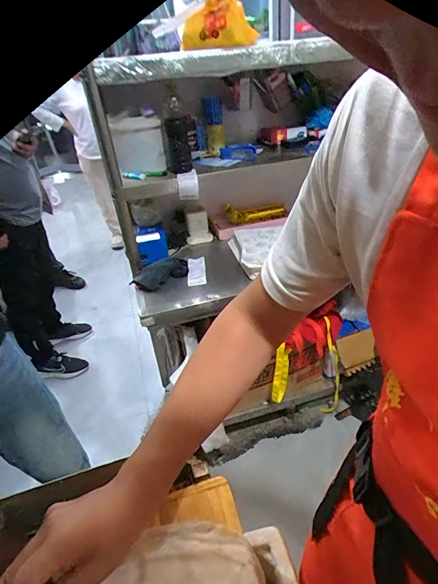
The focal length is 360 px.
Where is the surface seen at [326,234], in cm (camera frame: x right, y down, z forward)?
(9.4, -5.1, 31.8)

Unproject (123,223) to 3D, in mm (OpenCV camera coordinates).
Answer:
(-294, -211, 1122)

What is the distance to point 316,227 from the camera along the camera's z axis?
1.071 feet

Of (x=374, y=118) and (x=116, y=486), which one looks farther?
(x=116, y=486)

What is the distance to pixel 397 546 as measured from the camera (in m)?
0.350

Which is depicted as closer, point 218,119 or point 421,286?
point 421,286

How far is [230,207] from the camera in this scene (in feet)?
4.651

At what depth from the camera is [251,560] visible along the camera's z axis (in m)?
0.490

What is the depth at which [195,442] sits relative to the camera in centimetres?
39.5

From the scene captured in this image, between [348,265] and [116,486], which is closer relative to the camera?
[348,265]

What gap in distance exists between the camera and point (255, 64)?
0.902 m

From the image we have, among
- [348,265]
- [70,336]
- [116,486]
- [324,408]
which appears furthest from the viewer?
[70,336]

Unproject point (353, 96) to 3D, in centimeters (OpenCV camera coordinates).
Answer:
(10.0, -14.6, 26.9)

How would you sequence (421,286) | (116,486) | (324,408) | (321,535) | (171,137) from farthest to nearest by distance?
(324,408)
(171,137)
(321,535)
(116,486)
(421,286)

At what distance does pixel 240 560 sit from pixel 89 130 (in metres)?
2.262

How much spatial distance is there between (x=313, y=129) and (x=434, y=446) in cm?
114.4

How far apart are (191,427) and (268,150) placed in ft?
3.425

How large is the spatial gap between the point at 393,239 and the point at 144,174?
35.71 inches

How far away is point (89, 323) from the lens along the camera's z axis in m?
2.195

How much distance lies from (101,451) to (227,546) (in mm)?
1092

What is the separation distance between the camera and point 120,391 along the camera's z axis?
183.1 centimetres

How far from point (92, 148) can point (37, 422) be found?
5.740 ft

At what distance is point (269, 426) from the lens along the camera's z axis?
5.191 feet
